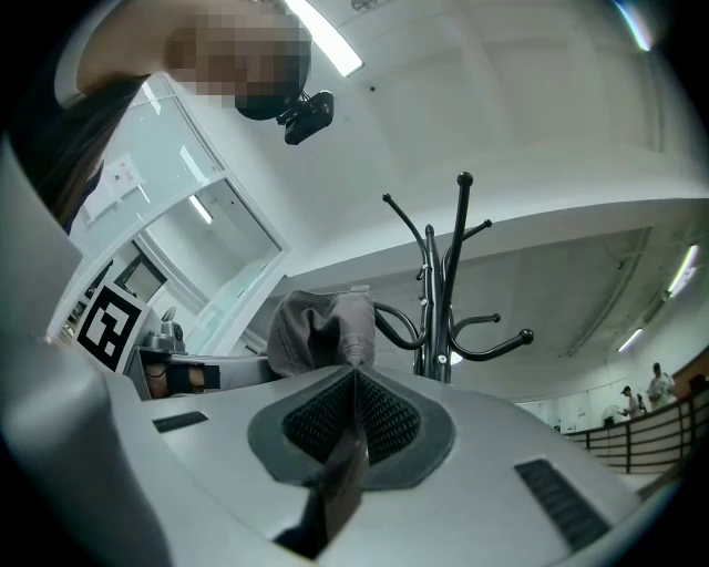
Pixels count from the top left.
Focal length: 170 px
What is the direct line distance between the surface at 293,247 and the surface at 493,333?
Answer: Around 3.93 meters
The surface at 408,177 from the surface at 277,272, distance?
Answer: Around 1.77 meters
Compare the surface at 493,333 with the surface at 480,240: which one is closer to the camera?
Answer: The surface at 480,240
